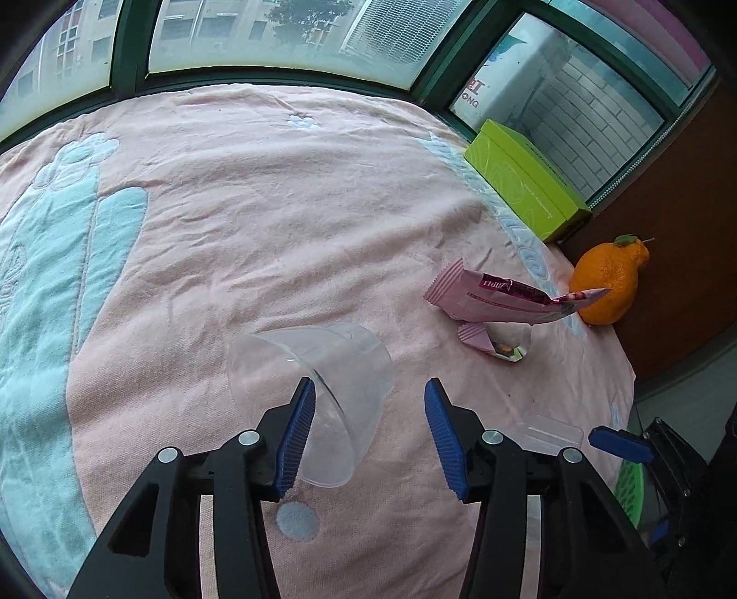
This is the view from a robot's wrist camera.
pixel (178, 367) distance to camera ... 111 mm.
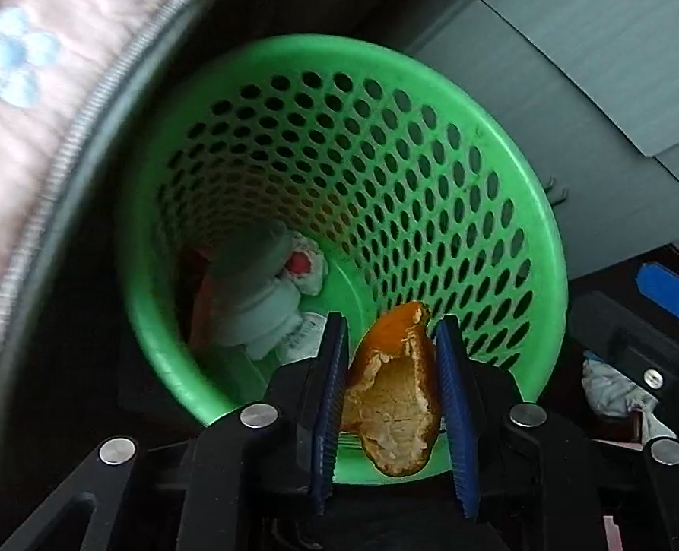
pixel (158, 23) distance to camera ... 158 mm.
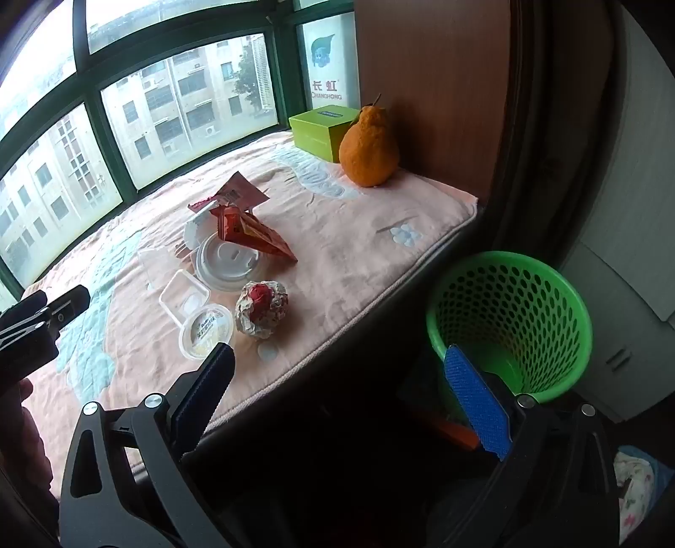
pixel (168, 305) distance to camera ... 302 mm.
